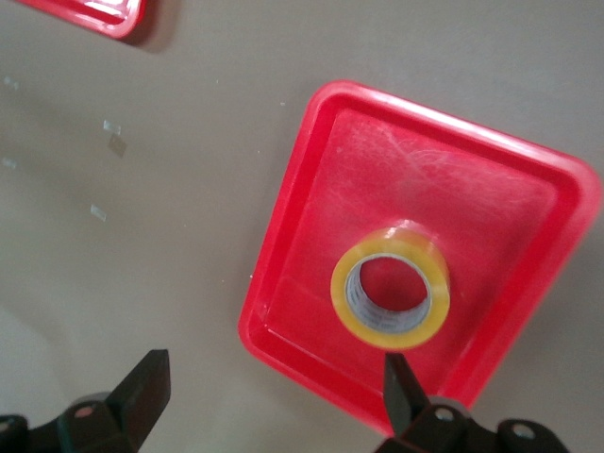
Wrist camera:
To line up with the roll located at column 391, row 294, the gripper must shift right.
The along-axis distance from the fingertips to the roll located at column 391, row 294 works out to 23.2 centimetres.
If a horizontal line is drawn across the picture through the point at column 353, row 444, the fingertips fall above it.
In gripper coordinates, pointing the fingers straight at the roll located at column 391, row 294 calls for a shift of 10.8 centimetres right and 4.1 centimetres down.
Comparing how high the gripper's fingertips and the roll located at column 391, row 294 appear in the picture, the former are lower.
